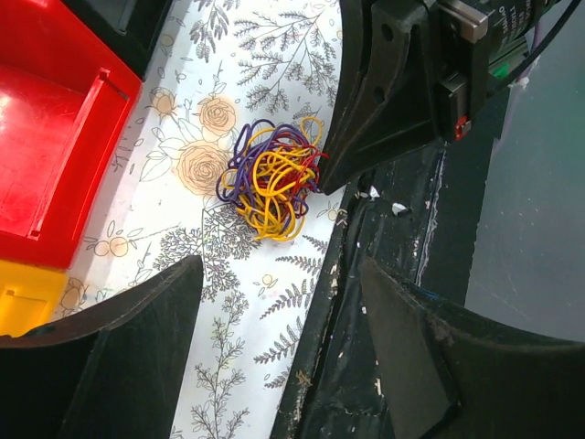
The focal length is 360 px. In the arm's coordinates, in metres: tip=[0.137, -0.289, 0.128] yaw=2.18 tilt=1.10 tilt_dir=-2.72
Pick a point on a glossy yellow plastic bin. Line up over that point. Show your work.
Glossy yellow plastic bin: pixel (31, 290)
Going straight down, the gripper lands at: (228, 275)
Gap right in the image ≈ -0.106 m
Gap up in the image ≈ -0.011 m
Image right, in the arm's axes = (cos(yaw), sin(yaw)) = (cos(2.18), sin(2.18)) = (-0.572, 0.820)
Image up, in the arm's axes = (-sin(yaw), cos(yaw)) = (-0.820, -0.572)
Move = gap right · image right + gap up · image up = -0.106 · (-0.572, 0.820) + (-0.011) · (-0.820, -0.572) = (0.070, -0.081) m
New position = tip + move = (0.137, -0.289) + (0.070, -0.081) = (0.207, -0.370) m
Length of the move = √(0.070² + (-0.081)²) = 0.107 m
Lined up before the move (within 0.02 m)? 0.107 ≥ 0.02, so no
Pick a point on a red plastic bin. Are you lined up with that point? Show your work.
Red plastic bin: pixel (69, 93)
Going straight down, the gripper lands at: (228, 275)
Gap right in the image ≈ -0.109 m
Gap up in the image ≈ 0.113 m
Image right, in the arm's axes = (cos(yaw), sin(yaw)) = (cos(2.18), sin(2.18)) = (-0.572, 0.820)
Image up, in the arm's axes = (-sin(yaw), cos(yaw)) = (-0.820, -0.572)
Move = gap right · image right + gap up · image up = -0.109 · (-0.572, 0.820) + 0.113 · (-0.820, -0.572) = (-0.030, -0.154) m
New position = tip + move = (0.137, -0.289) + (-0.030, -0.154) = (0.107, -0.443) m
Length of the move = √((-0.030)² + (-0.154)²) = 0.157 m
Lined up (within 0.02 m)? 0.157 ≥ 0.02, so no
